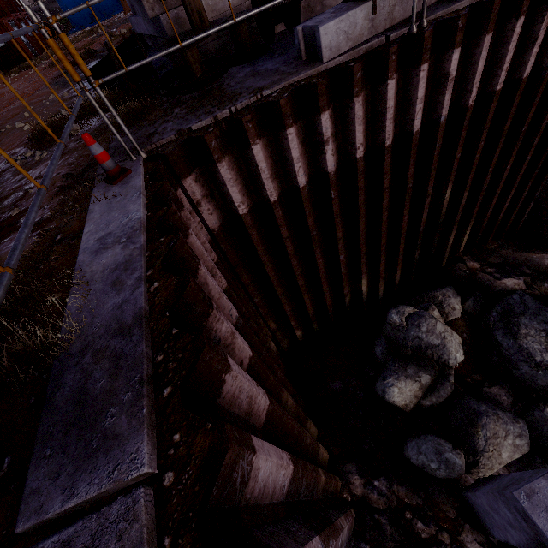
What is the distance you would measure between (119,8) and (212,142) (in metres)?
58.1

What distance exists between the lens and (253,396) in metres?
2.07

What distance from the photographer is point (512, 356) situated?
5754mm

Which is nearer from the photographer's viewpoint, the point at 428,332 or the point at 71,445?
the point at 71,445

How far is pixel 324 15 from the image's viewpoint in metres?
3.64

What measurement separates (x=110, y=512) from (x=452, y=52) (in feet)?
18.4

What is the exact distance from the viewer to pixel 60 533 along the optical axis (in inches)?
43.3

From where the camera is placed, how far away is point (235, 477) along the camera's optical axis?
1.22m

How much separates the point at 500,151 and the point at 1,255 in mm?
8169

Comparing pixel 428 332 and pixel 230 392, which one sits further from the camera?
pixel 428 332

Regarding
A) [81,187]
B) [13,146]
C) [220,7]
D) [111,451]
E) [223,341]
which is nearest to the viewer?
[111,451]

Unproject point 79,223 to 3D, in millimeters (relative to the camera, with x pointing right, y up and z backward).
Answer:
(-1965, 505, -2764)

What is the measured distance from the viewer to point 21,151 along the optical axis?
514 centimetres

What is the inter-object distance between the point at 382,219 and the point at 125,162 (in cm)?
448

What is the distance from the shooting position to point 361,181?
4.57 meters

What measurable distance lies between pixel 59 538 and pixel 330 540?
1875 mm

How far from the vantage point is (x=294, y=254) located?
17.0 feet

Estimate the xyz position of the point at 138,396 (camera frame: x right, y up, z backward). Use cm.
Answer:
(-68, -62, -138)

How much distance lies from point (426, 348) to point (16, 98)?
51.8ft

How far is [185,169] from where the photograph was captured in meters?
3.42

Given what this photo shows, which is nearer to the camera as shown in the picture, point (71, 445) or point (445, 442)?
point (71, 445)

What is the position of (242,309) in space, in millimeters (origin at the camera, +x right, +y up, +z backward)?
(-434, -493, -3803)

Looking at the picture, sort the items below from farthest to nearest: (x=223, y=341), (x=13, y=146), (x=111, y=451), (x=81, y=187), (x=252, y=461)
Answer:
(x=13, y=146), (x=81, y=187), (x=223, y=341), (x=252, y=461), (x=111, y=451)
